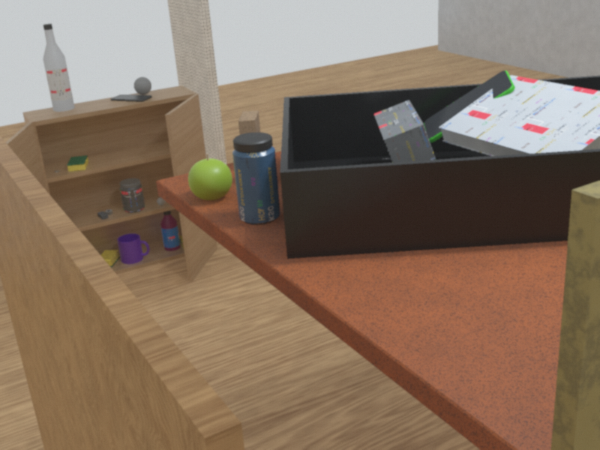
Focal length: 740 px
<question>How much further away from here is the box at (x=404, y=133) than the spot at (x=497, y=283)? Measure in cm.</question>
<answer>Approximately 23.6 centimeters.</answer>
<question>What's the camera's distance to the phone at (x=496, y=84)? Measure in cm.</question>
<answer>Approximately 118.8 centimeters.</answer>
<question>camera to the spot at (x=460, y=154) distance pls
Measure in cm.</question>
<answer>Approximately 131.1 centimeters.</answer>
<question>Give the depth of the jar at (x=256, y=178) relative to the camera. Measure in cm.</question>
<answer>Approximately 105.0 centimeters.</answer>
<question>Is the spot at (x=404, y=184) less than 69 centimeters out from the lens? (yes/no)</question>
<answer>No.</answer>
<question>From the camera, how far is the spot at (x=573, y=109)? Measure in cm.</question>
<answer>Approximately 105.1 centimeters.</answer>
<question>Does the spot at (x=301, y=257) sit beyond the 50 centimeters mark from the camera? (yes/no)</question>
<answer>Yes.</answer>
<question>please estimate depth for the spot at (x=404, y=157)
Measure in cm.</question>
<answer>Approximately 112.7 centimeters.</answer>
